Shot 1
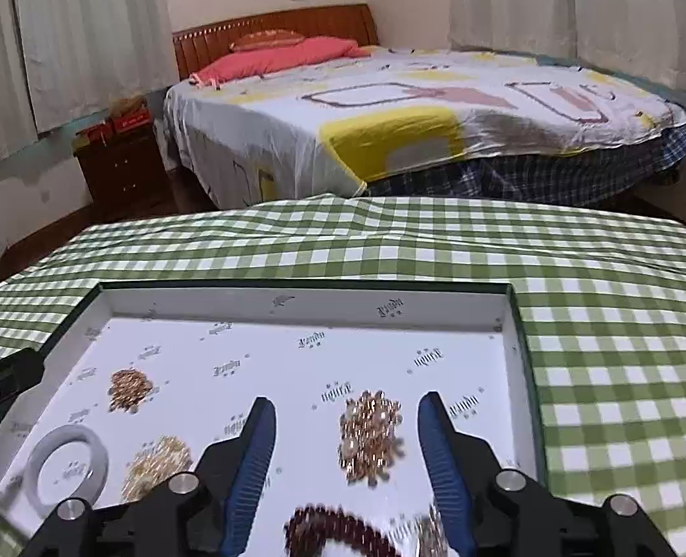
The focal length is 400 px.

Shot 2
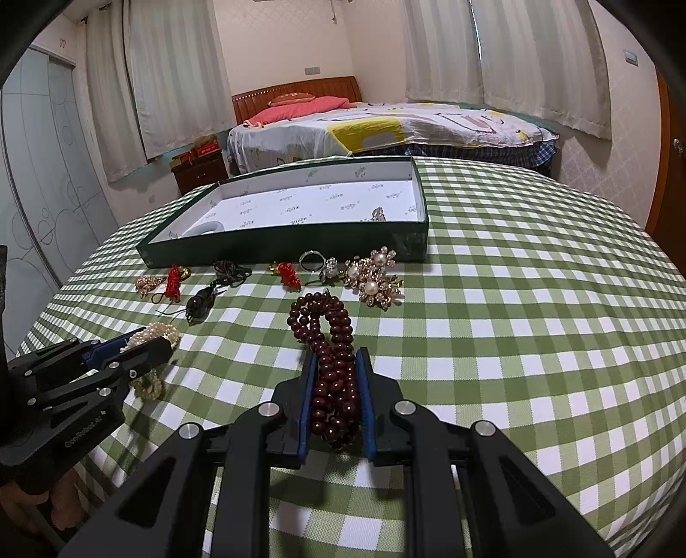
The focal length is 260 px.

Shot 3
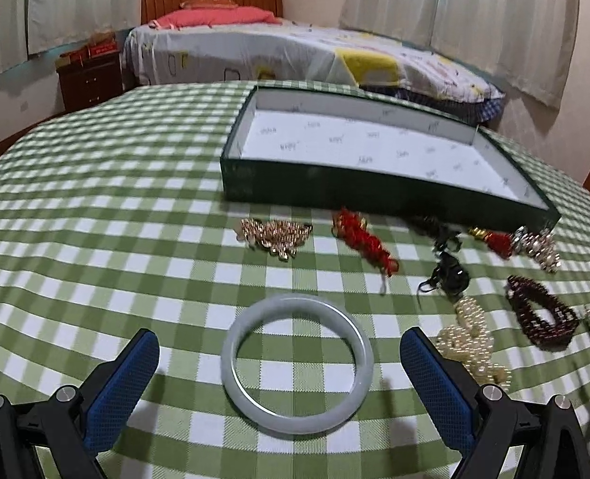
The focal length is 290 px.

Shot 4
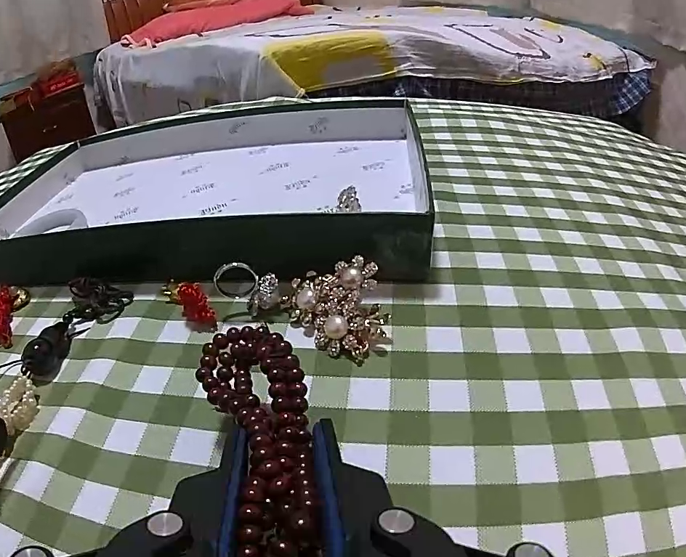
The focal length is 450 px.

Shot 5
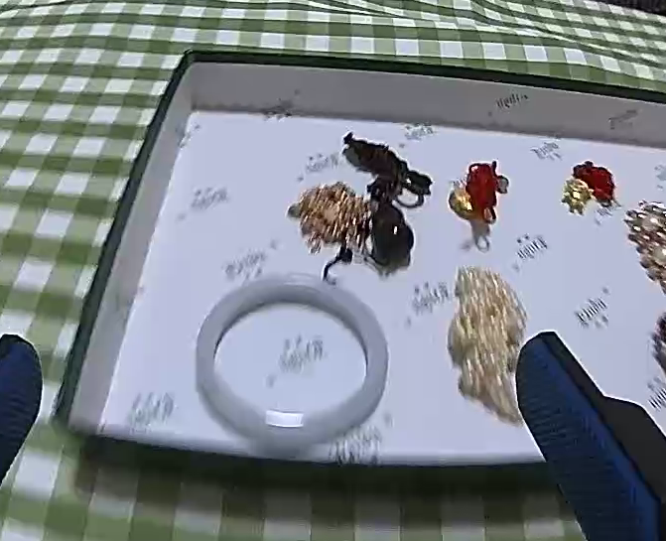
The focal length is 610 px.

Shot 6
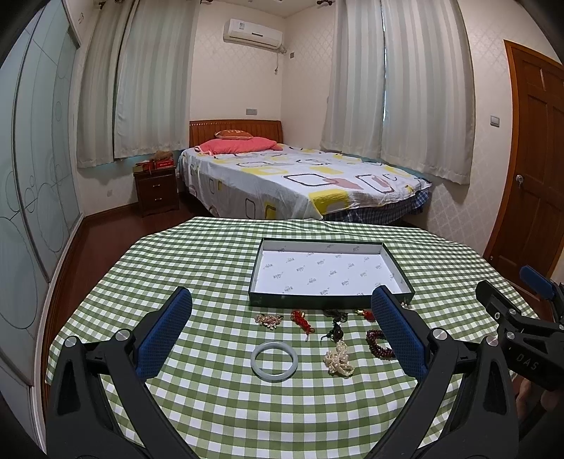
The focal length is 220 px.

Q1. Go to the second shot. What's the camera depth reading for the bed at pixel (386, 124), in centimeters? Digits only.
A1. 58.3

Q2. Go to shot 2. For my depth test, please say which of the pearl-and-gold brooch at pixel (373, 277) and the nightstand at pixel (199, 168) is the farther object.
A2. nightstand

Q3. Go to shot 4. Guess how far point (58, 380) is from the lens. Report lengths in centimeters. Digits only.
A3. 16.4

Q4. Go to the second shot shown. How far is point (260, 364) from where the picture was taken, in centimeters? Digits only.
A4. 14.8

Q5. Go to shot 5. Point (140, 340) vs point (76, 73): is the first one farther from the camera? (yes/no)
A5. no

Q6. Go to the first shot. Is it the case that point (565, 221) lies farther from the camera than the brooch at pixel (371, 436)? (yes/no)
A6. yes

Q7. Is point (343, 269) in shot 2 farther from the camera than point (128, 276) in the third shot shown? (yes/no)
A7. yes

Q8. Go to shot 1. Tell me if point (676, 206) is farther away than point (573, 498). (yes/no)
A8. yes

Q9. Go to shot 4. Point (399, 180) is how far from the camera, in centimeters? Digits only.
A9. 29.6

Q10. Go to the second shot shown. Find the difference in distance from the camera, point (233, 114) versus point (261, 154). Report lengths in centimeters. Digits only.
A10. 74.1

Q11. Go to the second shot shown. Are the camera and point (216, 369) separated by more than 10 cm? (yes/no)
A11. yes

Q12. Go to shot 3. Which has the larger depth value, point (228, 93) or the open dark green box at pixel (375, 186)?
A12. point (228, 93)

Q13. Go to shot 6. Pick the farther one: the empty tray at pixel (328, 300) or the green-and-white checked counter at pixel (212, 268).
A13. green-and-white checked counter

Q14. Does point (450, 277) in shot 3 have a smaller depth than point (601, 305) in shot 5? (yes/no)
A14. yes

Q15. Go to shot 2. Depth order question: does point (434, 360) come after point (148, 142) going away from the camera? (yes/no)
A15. no

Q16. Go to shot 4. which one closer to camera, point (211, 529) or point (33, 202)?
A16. point (211, 529)

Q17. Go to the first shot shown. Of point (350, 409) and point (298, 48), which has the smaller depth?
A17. point (350, 409)

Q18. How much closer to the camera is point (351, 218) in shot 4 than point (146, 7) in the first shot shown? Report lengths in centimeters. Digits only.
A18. 146.4

